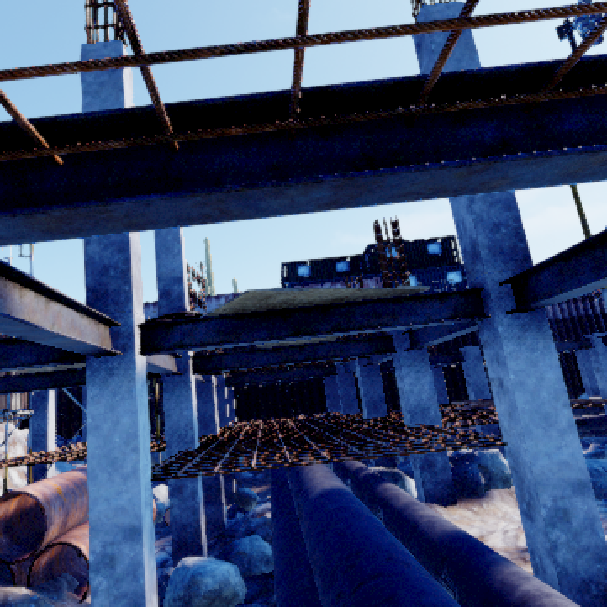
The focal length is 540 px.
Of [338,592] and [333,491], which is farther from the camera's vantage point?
[333,491]

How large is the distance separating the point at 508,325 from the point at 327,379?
20.0 meters

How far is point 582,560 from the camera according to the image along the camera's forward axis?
21.3 ft

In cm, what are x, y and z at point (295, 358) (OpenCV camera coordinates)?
(-25, 112, 1190)

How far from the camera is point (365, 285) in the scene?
3483 cm

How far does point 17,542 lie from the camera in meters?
11.3

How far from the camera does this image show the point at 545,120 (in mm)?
2130

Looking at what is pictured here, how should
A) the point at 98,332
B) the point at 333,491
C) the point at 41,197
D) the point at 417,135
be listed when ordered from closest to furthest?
the point at 41,197 < the point at 417,135 < the point at 333,491 < the point at 98,332

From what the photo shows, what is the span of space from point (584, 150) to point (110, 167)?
172 cm

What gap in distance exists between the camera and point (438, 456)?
11517 millimetres

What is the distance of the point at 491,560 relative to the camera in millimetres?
5389

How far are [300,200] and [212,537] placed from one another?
1543 cm

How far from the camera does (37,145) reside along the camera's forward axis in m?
1.79

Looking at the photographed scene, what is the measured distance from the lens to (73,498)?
12.0m

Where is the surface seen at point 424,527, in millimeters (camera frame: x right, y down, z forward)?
(1381, 2604, 6995)

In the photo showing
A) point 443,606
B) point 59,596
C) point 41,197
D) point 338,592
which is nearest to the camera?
point 41,197

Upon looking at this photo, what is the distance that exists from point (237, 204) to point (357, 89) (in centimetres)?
62

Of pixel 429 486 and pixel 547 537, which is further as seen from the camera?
pixel 429 486

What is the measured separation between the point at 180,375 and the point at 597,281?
833 centimetres

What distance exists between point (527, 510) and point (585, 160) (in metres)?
5.86

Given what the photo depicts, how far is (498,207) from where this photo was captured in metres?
7.14

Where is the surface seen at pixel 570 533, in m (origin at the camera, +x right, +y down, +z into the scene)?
(2.83, 2.42, 6.54)

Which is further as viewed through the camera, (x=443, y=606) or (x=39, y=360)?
(x=39, y=360)
